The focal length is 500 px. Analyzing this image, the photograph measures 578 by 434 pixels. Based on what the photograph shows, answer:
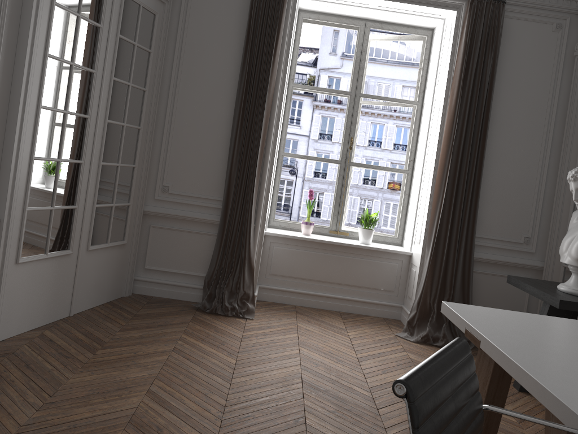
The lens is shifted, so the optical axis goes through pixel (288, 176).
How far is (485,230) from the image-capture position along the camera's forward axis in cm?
465

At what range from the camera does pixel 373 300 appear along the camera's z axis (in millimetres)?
4993

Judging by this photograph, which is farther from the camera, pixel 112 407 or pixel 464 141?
pixel 464 141

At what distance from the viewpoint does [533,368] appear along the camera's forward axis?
1786 millimetres

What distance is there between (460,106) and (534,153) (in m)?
0.85

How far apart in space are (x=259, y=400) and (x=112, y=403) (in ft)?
2.63

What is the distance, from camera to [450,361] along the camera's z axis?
1.27m

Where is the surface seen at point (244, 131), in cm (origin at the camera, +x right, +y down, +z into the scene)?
(-41, -41, 453)

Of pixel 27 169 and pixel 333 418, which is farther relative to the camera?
pixel 27 169

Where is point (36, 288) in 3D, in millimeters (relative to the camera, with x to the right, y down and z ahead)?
(-1717, 761, 3392)

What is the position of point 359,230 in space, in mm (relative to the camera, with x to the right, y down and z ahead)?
(723, 555, 5095)

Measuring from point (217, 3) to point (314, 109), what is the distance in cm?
375

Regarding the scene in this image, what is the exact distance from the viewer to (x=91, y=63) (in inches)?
142

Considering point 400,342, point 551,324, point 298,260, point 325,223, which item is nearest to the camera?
point 551,324

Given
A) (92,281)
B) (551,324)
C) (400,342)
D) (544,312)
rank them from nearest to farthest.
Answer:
(551,324), (544,312), (92,281), (400,342)

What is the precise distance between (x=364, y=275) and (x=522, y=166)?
1.82 metres

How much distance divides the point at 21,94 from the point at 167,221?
192cm

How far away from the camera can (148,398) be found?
269 centimetres

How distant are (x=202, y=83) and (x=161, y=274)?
5.92 feet

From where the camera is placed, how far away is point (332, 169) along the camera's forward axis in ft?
26.9

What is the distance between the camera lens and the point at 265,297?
4.98 m

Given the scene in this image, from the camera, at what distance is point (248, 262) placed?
4520 millimetres

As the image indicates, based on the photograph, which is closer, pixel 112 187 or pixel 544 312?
pixel 544 312
